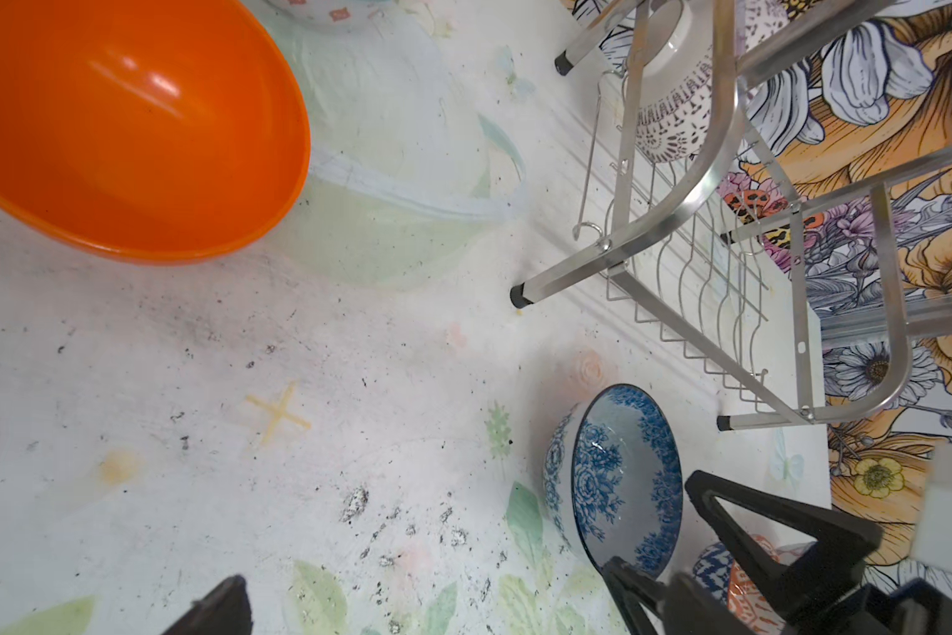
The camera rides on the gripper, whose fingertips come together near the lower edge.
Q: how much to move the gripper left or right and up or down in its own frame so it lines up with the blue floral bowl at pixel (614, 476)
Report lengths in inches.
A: right: 4.8; down: 5.1
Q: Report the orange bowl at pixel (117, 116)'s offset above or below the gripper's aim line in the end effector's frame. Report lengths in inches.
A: up: 3.7
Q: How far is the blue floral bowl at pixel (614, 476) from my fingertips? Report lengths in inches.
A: 10.1
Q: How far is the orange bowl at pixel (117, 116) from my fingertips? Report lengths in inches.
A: 8.4
